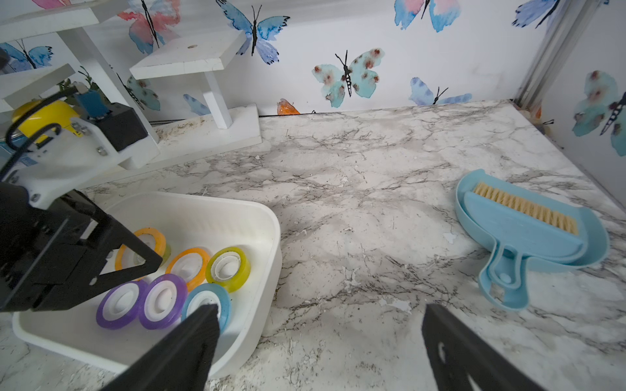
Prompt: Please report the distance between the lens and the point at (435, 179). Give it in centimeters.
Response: I'd say 33.6 centimeters.

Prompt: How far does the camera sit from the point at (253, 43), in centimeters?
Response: It's roughly 44.9 centimeters from the lens.

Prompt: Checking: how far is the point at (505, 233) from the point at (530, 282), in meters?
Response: Straight line: 0.050 meters.

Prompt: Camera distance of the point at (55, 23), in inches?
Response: I'd say 10.6 inches.

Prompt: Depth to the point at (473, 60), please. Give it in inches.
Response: 17.2 inches.

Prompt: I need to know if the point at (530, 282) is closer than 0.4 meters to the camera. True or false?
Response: True

